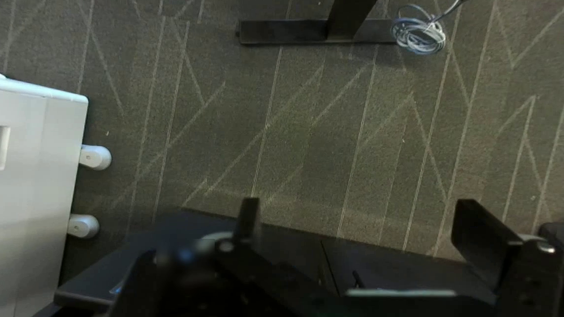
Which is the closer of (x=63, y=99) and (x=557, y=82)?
(x=63, y=99)

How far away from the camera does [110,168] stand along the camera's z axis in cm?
120.7

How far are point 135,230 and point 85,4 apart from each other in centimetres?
74.3

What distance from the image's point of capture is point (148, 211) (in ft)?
3.97

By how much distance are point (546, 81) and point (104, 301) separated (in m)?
1.36

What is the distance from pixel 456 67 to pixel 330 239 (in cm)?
68.6

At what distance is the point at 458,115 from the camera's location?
3.834ft

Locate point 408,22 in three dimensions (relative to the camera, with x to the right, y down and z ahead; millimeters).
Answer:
(401, -429, 1141)

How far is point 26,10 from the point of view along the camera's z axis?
3.831 feet

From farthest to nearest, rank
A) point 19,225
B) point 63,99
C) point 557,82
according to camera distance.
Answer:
1. point 557,82
2. point 63,99
3. point 19,225

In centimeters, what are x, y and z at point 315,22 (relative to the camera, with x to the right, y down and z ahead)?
(10.8, -43.1, 114.8)

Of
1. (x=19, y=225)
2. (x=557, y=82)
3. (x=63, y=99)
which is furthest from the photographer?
(x=557, y=82)

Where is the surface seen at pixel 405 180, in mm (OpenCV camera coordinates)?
(407, 73, 1183)

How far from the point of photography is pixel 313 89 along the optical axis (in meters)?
1.18

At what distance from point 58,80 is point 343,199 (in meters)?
1.00

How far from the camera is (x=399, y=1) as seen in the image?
1.15 meters

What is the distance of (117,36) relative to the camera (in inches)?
46.40

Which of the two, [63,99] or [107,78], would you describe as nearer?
[63,99]

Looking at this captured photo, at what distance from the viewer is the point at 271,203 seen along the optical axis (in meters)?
1.20

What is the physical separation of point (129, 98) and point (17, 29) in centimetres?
40.5

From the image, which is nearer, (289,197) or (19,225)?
(19,225)

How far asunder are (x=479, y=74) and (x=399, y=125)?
302mm

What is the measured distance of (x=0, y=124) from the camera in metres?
0.81
